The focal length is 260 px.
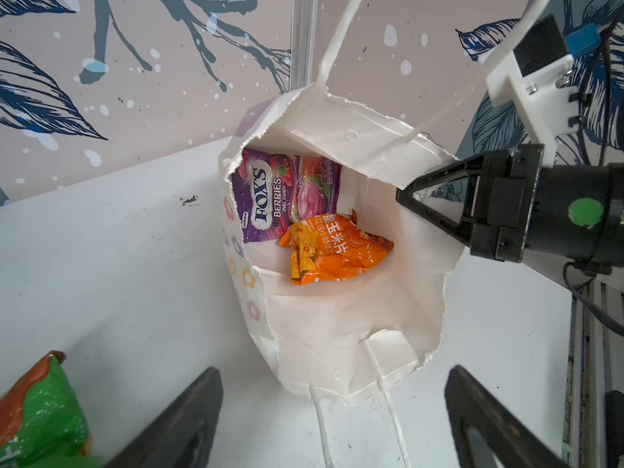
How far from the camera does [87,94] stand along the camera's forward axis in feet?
1.399

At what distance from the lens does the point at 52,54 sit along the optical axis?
0.380m

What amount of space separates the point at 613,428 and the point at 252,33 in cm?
79.7

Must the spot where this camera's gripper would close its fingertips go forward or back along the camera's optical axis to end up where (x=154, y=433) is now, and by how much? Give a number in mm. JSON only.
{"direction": "back", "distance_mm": 26}

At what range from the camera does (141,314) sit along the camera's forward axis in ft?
1.043

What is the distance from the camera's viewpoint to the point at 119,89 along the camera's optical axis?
0.450 meters

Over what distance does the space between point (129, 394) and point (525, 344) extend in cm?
46.5

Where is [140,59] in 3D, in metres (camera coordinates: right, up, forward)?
(-0.278, 0.267, 0.448)

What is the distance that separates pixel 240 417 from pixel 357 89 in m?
0.592

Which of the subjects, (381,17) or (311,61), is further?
(311,61)

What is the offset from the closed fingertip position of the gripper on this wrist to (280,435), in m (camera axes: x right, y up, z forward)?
(-0.035, -0.127, 0.157)

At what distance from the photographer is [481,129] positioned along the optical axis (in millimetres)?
442

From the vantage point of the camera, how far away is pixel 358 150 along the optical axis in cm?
18.9

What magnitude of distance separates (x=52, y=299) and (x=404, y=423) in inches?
15.96

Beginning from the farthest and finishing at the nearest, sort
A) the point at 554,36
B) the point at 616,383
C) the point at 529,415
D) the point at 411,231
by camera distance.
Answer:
the point at 616,383, the point at 529,415, the point at 411,231, the point at 554,36

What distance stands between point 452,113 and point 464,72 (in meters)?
0.063

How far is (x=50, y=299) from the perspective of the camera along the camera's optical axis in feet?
1.053

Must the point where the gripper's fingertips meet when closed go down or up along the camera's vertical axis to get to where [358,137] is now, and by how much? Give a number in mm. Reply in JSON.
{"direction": "up", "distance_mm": 112}

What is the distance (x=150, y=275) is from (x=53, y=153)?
26.1 cm

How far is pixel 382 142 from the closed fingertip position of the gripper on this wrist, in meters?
0.147

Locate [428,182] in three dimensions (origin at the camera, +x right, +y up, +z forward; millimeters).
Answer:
(95, 39, 207)

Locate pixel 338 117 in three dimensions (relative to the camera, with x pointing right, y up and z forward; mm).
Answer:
(18, 71, 169)

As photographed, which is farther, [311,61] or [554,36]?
[311,61]

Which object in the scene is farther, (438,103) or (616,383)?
(438,103)

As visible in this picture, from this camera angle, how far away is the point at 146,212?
426mm

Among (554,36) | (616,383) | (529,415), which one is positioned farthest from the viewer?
(616,383)

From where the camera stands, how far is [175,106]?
0.522m
